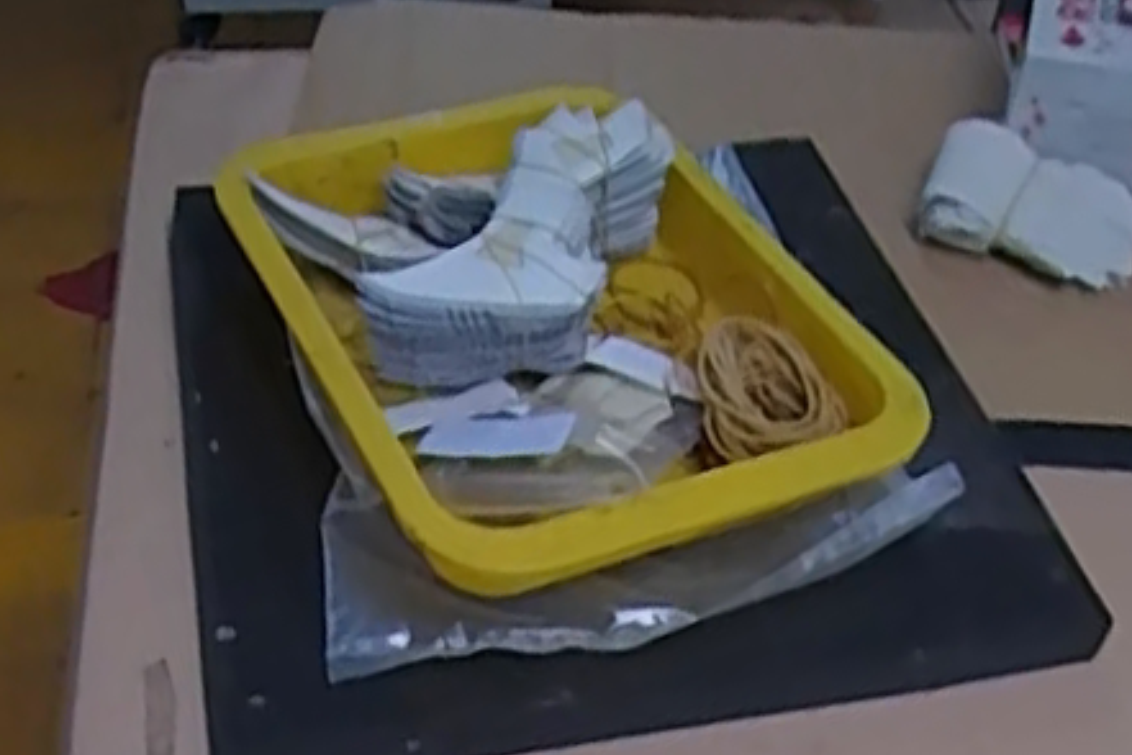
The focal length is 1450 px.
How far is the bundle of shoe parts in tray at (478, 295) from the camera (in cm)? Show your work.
Opposite edges: (272, 230), (674, 145)
True size ≈ 16.4 cm
Size in pixels = sqrt((674 - 272)^2 + (230 - 145)^2) = 411 px
Depth = focal length * true size / size in pixels = 1450 * 16.4 / 411 = 57.9 cm
